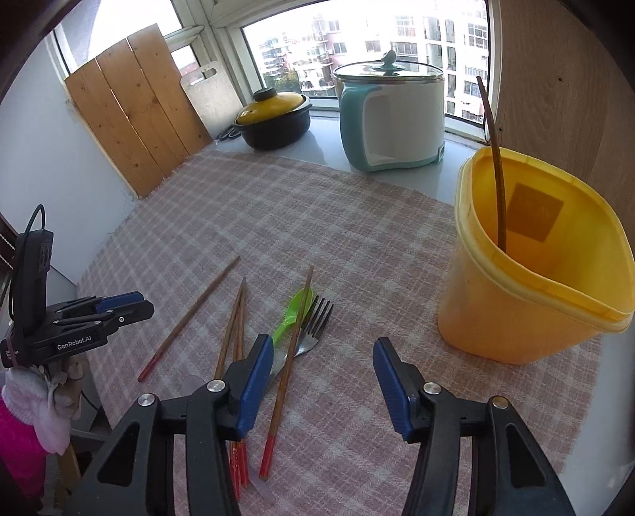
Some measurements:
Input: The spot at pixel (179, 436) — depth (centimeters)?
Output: 19 centimeters
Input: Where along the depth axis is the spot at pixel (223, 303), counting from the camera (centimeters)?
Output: 27 centimeters
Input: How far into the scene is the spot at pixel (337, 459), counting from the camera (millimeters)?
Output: 165 millimeters
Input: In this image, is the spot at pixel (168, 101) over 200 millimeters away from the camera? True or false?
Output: True
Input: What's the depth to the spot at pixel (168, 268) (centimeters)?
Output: 33 centimeters
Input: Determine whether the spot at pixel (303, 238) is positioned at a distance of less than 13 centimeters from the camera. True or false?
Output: False
